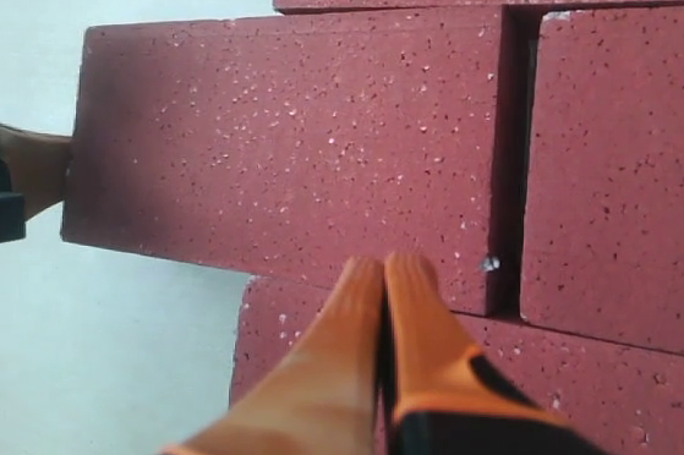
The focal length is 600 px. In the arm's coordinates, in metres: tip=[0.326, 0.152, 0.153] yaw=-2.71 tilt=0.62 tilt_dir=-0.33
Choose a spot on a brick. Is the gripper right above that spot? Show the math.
Brick: pixel (654, 214)
Spot straight below the gripper: (527, 245)
Error right in the image ≈ 0.043 m
Error up in the image ≈ 0.013 m
Image right, in the arm's axes = (cos(yaw), sin(yaw)) = (cos(-2.71), sin(-2.71)) = (-0.908, -0.418)
Image up, in the arm's axes = (-sin(yaw), cos(yaw)) = (0.418, -0.908)
Move = error right × image right + error up × image up = 0.043 × (-0.908, -0.418) + 0.013 × (0.418, -0.908) = (-0.034, -0.030) m
Goal = tip + move = (0.326, 0.152) + (-0.034, -0.030) = (0.292, 0.122) m
Length of the move = √((-0.034)² + (-0.030)²) = 0.045 m
Lined up (within 0.02 m)? 0.045 ≥ 0.02, so no
